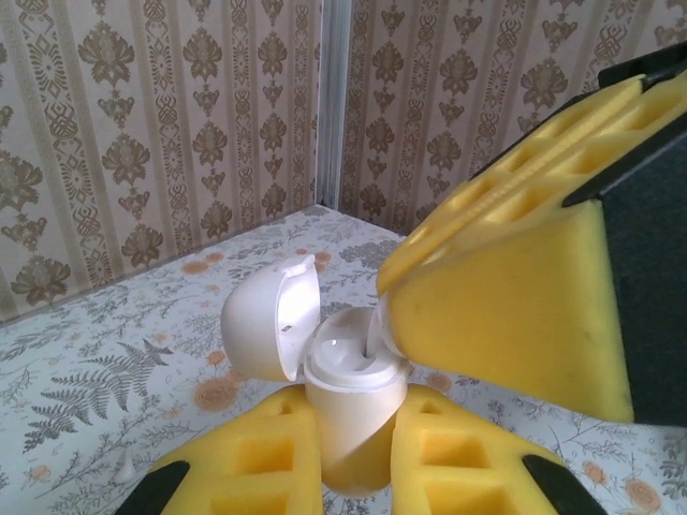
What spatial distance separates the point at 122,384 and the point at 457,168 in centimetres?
61.9

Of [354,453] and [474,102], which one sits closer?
[354,453]

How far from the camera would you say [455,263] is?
6.6 centimetres

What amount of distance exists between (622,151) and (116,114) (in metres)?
0.633

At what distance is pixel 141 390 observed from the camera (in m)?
0.431

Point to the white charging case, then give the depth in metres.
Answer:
[353, 418], 0.075 metres

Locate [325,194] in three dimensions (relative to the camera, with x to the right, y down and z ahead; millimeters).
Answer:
(-49, -144, 951)

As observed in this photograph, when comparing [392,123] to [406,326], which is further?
[392,123]

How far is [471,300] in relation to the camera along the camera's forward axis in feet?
0.216

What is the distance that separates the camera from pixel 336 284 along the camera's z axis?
25.01 inches

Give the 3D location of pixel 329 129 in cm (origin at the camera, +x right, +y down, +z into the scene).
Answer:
(-3.8, -27.2, 88.1)

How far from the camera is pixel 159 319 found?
0.535 metres

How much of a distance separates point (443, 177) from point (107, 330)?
0.598 m

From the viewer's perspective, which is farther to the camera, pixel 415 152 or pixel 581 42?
pixel 415 152

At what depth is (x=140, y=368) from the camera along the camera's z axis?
458 mm

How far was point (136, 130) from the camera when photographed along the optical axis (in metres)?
0.587

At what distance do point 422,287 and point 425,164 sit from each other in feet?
2.502

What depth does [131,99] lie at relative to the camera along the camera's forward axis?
56.7cm
